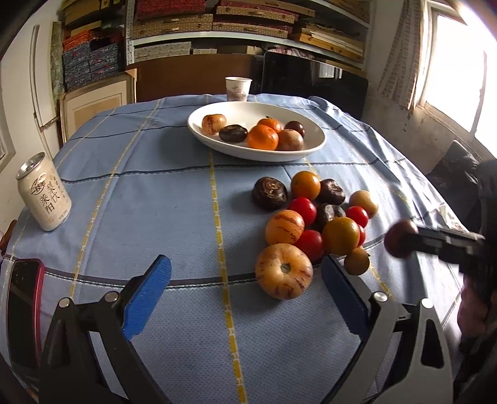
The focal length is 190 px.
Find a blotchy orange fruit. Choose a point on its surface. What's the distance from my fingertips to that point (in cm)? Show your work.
Where the fingertips would meet: pixel (245, 254), depth ≈ 13.1 cm
Blotchy orange fruit: pixel (263, 138), depth ≈ 26.3 cm
Forward = object depth − fingertip depth = 26.3 − 13.1 = 13.2 cm
Right of the fingertips ≈ 2.5 cm
Down from the fingertips ≈ -13.1 cm
Straight-line distance = √(forward² + right² + down²) = √(13.2² + 2.5² + (-13.1)²) = 18.8 cm
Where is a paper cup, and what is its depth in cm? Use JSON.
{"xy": [237, 86], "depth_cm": 44.3}
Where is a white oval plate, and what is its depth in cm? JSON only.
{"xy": [245, 114], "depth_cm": 41.4}
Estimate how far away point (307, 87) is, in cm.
116.5
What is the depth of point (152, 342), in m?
0.107
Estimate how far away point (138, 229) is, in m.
0.182
